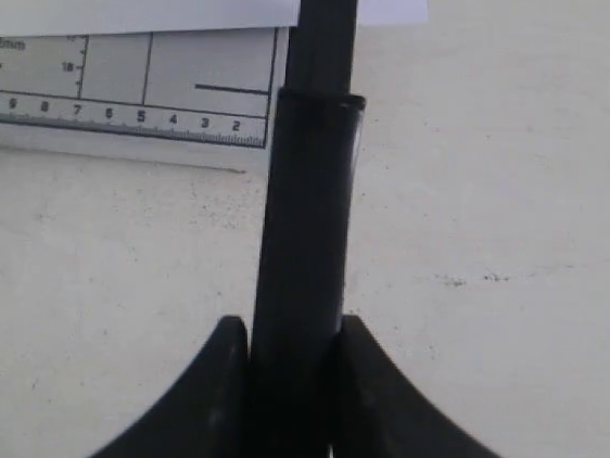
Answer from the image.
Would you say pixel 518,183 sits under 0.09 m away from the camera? nope
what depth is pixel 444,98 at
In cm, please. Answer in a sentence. In camera coordinates, pixel 444,98 has a depth of 20.3 cm.
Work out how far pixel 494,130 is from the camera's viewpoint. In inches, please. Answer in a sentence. The camera is separated from pixel 494,130 by 8.0 in.
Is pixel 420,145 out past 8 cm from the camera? yep
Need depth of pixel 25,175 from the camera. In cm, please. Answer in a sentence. The range from the camera to pixel 25,175 is 19.7 cm.
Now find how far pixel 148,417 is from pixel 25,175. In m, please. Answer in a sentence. A string stretched from pixel 25,175 to pixel 148,417 would measure 0.151 m.
